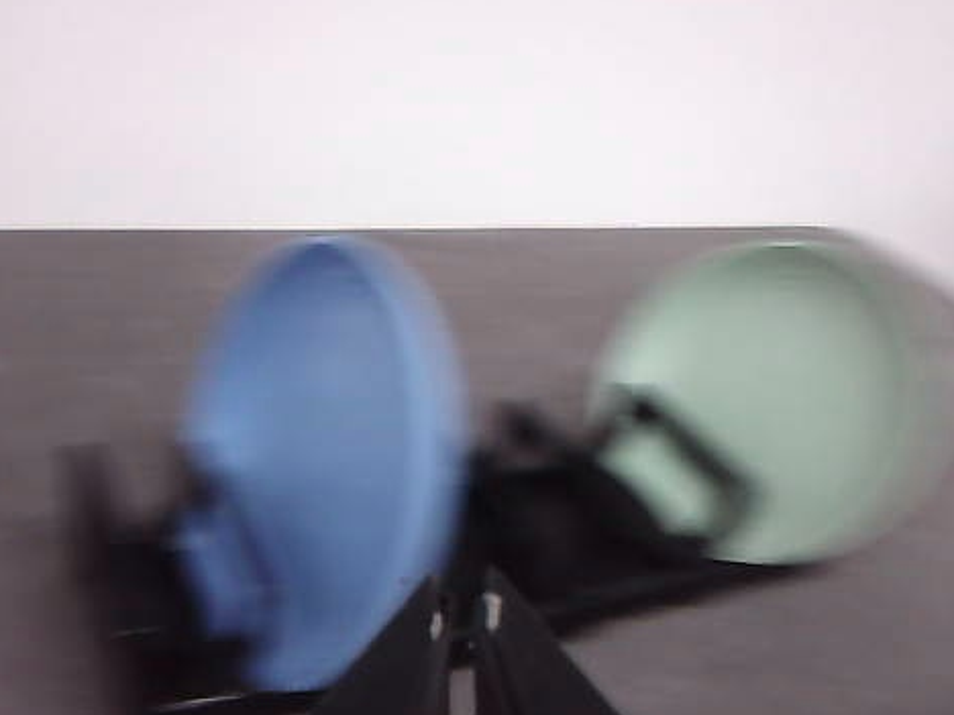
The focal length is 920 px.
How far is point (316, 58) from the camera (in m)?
0.767
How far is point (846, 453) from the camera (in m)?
0.520
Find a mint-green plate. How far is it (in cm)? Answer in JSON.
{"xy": [787, 349], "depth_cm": 56.6}
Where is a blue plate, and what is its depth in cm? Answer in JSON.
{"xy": [325, 426], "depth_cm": 43.6}
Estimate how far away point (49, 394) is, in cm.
57.5
